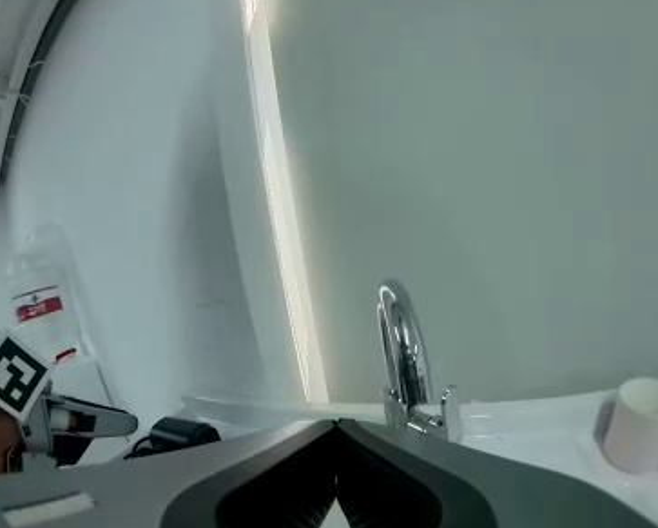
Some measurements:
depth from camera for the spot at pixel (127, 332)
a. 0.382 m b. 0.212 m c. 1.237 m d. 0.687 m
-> d
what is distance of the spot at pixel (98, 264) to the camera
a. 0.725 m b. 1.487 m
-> a
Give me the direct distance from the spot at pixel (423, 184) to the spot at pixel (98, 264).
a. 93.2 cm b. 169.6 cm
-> a
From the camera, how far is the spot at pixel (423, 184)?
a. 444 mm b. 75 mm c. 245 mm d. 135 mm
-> a
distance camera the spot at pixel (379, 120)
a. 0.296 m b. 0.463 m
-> b
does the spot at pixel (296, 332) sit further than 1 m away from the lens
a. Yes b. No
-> b
